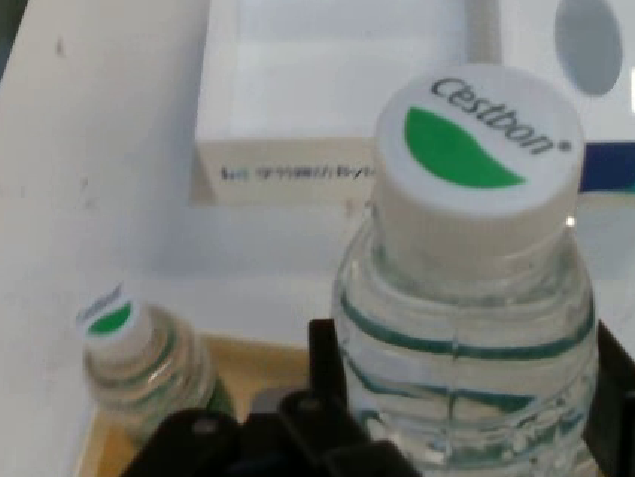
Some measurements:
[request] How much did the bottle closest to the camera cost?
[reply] The photo doesn't show a price, so I can't tell what it cost.
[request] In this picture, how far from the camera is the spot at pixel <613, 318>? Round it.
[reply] 56 cm from the camera.
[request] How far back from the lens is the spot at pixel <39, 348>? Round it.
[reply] 59 cm, roughly.
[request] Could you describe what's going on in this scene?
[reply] A clear bottle with a white Cestbon cap and a green leaf logo is close to the camera, apparently between the dark jaws of a gripper. A second bottle with a similar cap is at the lower left, by a tan, tray-like object. Behind them, white box-like items rest on a pale surface.
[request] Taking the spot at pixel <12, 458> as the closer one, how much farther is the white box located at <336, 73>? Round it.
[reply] Around 11 cm deeper.
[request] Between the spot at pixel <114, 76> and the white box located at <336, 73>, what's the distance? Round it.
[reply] The distance is about 17 cm.
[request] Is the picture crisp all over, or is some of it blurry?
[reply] Rather soft, with a blurry background.
